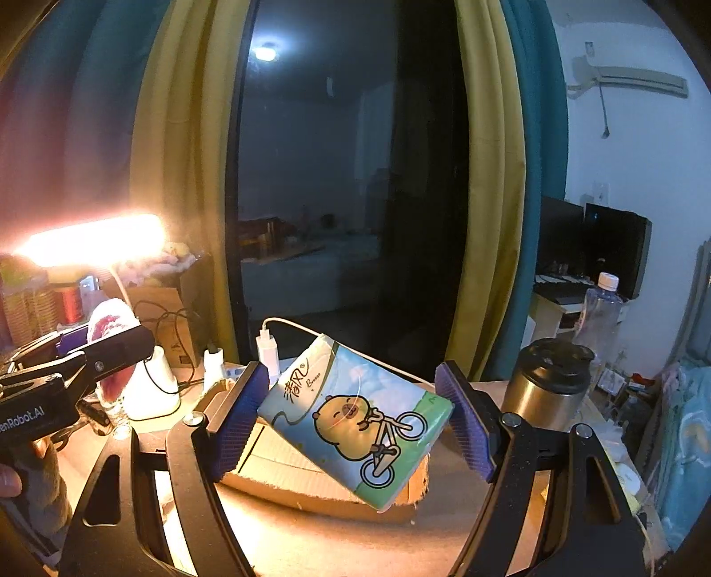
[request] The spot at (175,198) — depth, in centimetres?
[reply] ~46.1 cm
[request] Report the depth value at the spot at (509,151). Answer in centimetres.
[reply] ~64.9 cm
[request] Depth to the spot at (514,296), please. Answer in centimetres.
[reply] ~81.4 cm
